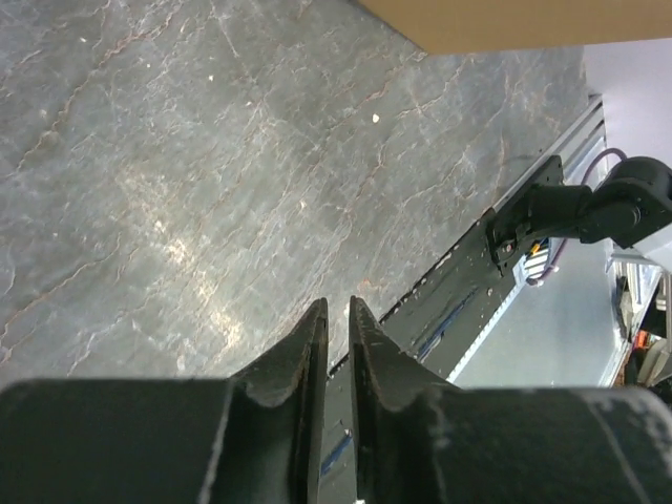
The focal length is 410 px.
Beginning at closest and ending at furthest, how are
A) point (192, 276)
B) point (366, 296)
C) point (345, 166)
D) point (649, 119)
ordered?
point (192, 276)
point (345, 166)
point (366, 296)
point (649, 119)

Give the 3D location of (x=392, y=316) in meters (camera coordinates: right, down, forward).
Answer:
(0.043, 0.056, 0.360)

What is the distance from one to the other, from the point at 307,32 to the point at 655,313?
1411mm

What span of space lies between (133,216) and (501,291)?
40.7 centimetres

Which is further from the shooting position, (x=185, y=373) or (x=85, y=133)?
(x=185, y=373)

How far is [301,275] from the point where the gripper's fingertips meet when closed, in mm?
144

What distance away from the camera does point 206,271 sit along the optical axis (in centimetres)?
24.3

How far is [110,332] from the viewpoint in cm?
21.1

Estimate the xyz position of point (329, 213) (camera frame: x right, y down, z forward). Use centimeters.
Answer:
(-1.0, -2.9, 30.2)

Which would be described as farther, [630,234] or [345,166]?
[630,234]

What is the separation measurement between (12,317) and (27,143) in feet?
0.257

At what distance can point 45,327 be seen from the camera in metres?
0.192

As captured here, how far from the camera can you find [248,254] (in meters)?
0.261

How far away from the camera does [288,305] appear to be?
0.285m

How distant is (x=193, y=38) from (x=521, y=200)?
1.289 ft

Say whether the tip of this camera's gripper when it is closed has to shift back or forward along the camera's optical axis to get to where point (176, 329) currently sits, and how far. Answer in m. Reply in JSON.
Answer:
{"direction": "forward", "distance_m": 0.085}

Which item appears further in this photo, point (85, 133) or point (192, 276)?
point (192, 276)

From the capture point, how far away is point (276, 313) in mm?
279

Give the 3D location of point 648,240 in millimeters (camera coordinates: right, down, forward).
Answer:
(306, -12, 407)

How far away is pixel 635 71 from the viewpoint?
24.18 inches

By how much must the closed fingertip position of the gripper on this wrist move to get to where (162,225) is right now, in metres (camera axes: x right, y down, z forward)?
(-0.096, -0.035, 0.074)

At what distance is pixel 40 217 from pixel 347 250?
19.3 centimetres

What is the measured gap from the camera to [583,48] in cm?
60.1

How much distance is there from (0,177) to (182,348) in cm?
12.0

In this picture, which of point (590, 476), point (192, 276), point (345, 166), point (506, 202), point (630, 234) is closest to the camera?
point (590, 476)

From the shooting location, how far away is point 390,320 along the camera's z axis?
359 millimetres

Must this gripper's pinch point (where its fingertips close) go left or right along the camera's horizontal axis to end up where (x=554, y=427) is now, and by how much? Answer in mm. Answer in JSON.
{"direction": "right", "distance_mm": 19}
